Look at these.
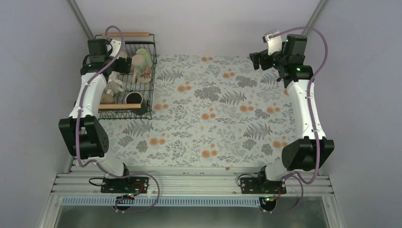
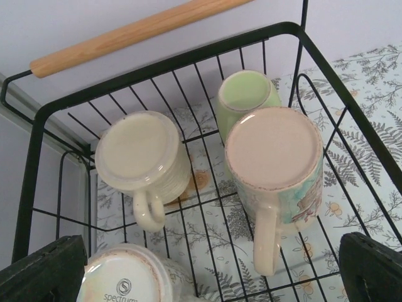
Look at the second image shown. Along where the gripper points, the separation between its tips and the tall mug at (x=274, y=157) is 11.5 cm.
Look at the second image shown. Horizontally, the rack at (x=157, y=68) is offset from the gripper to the left.
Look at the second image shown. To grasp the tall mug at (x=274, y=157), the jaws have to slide right.
